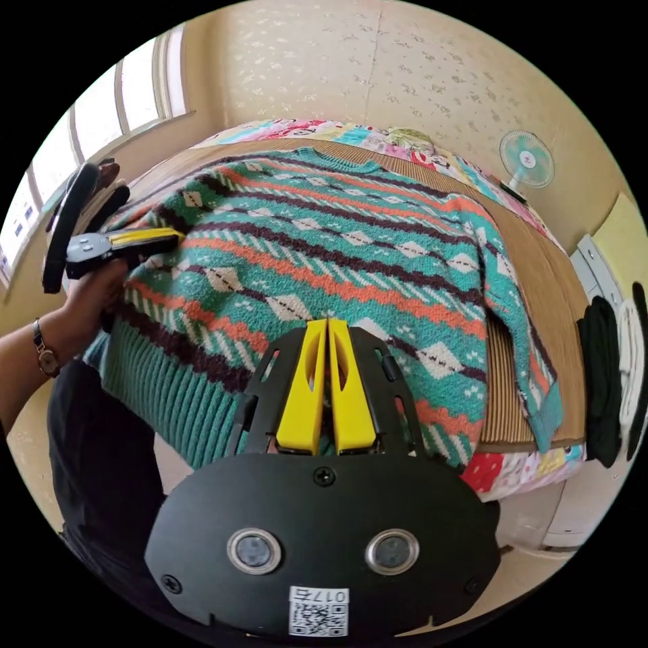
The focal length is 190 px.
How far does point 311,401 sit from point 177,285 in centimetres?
21.1

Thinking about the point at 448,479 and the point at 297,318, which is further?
the point at 297,318

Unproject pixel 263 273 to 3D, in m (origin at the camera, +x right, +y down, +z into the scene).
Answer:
(-0.066, -0.061, 0.192)

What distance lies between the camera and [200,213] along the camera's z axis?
249 millimetres

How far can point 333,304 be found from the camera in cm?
18.4

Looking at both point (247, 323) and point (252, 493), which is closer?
point (252, 493)

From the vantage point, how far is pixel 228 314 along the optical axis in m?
0.169

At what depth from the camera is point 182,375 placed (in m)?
0.141

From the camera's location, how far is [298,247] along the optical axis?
21.6cm

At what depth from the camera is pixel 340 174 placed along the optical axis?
1.014 feet

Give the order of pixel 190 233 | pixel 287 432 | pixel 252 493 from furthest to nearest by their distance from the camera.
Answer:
pixel 190 233
pixel 287 432
pixel 252 493

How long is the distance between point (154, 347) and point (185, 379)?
5.4cm

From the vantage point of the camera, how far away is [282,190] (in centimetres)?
27.9

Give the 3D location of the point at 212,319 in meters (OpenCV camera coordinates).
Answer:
(-0.109, -0.011, 0.167)

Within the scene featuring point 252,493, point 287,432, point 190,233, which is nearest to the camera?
point 252,493

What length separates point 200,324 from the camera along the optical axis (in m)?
0.162

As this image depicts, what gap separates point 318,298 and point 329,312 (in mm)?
19

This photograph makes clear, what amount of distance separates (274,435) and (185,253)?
0.855 feet

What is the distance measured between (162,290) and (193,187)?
213mm

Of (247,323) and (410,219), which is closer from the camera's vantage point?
(247,323)

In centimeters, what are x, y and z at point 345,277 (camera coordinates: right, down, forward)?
(2.3, -5.7, 19.9)

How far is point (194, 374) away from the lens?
5.61 inches

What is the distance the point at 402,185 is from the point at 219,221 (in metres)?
0.343
